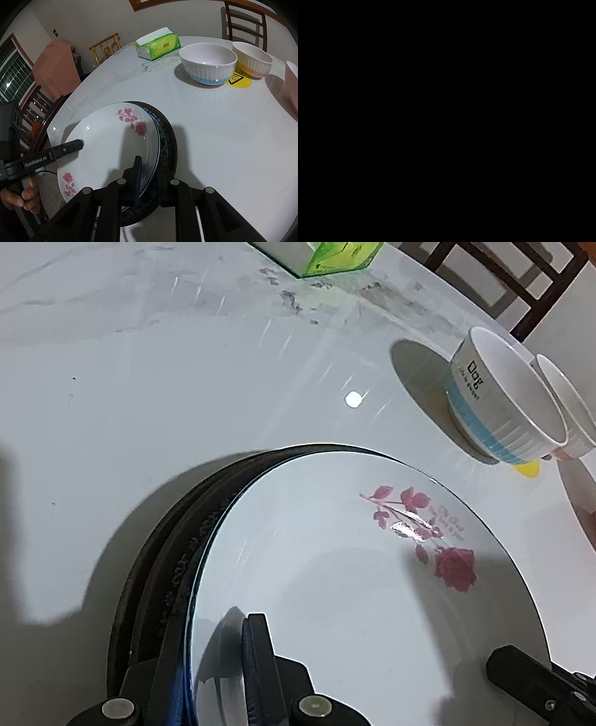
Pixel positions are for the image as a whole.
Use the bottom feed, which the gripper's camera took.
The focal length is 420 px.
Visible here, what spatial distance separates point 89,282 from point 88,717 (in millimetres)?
255

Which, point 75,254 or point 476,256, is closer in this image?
point 75,254

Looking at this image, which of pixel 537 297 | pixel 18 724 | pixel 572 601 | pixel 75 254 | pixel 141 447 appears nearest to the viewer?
pixel 18 724

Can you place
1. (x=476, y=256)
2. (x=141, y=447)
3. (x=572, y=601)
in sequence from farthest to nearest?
(x=476, y=256) > (x=572, y=601) > (x=141, y=447)

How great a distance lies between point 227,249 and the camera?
0.316 meters

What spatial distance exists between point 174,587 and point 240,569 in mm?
23

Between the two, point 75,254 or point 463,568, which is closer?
point 463,568

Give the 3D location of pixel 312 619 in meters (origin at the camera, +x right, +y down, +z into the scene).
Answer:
(0.006, 0.050, 0.151)

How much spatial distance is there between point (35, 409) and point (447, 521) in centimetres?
20.0

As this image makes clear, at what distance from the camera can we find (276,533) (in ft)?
0.482

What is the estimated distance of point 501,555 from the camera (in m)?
0.186

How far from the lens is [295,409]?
23.5 centimetres

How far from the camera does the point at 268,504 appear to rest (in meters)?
0.141

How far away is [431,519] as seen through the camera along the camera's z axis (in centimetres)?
19.0

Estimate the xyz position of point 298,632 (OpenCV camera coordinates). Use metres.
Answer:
(0.001, 0.054, 0.144)

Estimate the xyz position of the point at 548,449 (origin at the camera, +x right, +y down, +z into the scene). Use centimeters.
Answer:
(18.9, -2.9, 27.1)

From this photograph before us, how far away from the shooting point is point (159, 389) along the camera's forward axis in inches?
7.82

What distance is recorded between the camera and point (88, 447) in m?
0.163

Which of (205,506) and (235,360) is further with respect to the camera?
(235,360)

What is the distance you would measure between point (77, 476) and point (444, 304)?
50.6 cm

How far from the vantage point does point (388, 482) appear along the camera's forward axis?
0.595ft

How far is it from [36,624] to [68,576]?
2.2 centimetres

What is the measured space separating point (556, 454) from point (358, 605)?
1.081 feet
